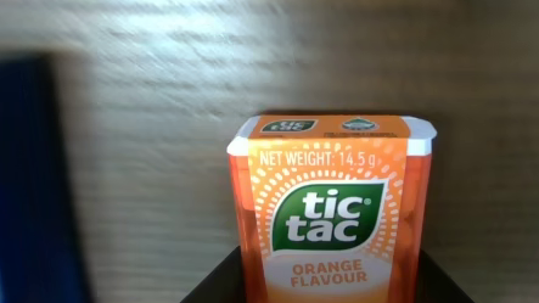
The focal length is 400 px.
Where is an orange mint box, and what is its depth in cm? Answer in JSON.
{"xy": [329, 169], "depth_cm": 7.1}
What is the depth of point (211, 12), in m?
0.08
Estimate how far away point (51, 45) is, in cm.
8.4
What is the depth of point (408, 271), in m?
0.07
